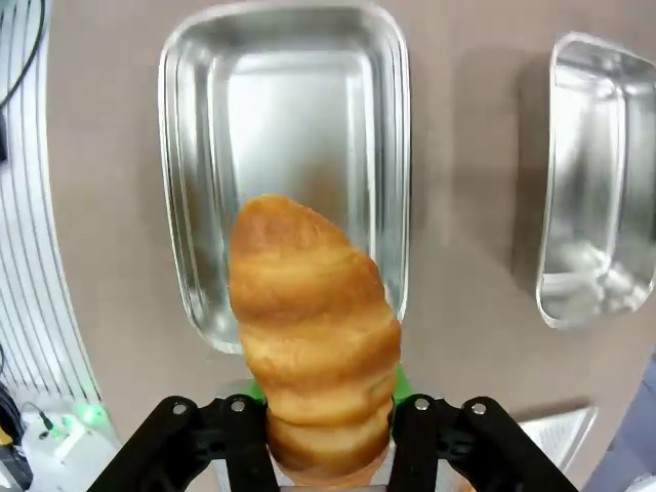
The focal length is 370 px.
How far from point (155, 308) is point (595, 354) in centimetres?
40.2

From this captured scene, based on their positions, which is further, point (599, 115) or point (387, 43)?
point (599, 115)

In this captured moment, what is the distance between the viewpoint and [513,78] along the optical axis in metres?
0.215

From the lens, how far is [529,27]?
202 mm

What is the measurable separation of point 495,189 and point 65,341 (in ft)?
1.845

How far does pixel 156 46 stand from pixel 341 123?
13.9 cm

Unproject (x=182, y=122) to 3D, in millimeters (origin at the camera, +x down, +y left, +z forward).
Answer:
(-71, 80, 184)

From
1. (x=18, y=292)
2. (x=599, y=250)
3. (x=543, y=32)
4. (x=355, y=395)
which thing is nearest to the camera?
(x=355, y=395)

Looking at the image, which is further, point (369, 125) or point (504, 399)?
point (504, 399)

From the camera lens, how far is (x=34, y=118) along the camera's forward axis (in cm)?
33.6

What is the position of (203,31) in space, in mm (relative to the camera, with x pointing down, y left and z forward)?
(-114, 65, 160)

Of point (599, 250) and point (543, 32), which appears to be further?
point (599, 250)

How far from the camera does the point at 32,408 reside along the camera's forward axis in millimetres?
446

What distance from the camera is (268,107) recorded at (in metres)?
0.217

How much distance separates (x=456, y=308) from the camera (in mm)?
267

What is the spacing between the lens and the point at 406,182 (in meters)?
0.184

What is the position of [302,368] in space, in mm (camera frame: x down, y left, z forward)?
(29, 6, 89)

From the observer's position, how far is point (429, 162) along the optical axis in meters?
0.234

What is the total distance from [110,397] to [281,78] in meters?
0.314

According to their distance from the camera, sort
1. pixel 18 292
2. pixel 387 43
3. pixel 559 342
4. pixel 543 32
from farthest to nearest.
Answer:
pixel 18 292, pixel 559 342, pixel 543 32, pixel 387 43

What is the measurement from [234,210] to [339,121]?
0.088 metres

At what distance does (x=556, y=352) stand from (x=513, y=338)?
57mm

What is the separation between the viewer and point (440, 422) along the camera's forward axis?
96mm
